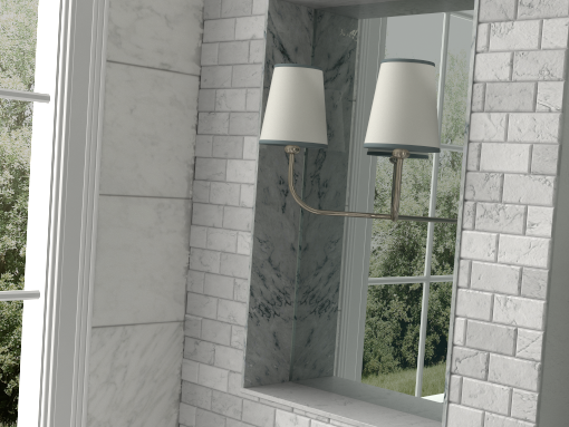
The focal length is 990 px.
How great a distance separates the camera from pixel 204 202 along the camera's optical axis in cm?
291

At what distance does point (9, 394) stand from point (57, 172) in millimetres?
6126

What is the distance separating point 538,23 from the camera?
2.13 m

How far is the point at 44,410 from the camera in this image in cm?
264

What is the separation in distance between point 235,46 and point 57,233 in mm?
727

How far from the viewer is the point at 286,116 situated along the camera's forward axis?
2523mm

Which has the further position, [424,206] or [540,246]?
[424,206]

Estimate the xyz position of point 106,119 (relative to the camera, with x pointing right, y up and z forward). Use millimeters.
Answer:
(-485, 255, 2722)

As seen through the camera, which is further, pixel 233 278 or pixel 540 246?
pixel 233 278

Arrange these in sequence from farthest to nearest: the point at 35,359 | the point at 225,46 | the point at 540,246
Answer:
the point at 225,46 → the point at 35,359 → the point at 540,246

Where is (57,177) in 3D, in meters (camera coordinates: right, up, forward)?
(-0.60, 0.09, 2.62)

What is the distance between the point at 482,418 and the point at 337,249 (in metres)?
0.74

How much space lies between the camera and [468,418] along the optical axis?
2.23 m

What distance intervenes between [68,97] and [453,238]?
1071 millimetres

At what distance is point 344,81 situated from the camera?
9.10 feet

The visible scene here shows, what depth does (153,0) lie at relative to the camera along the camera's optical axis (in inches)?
110

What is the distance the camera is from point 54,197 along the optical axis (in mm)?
2626

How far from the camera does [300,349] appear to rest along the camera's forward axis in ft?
9.41

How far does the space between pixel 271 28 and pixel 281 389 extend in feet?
3.31

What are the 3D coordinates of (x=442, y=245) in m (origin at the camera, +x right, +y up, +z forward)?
(0.40, -0.08, 2.52)

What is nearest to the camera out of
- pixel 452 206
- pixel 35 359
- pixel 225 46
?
pixel 452 206

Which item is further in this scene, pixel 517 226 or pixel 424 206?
pixel 424 206

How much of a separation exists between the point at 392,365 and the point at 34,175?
42.8 inches
